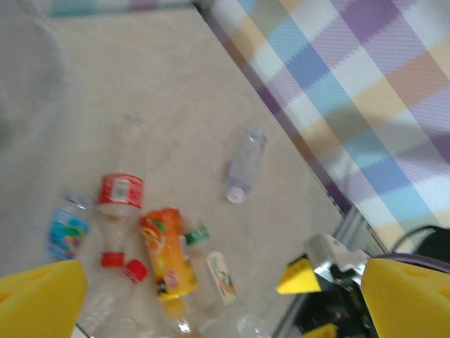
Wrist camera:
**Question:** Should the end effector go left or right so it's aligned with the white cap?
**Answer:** right

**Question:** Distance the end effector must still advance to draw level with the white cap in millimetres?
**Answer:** approx. 389 mm

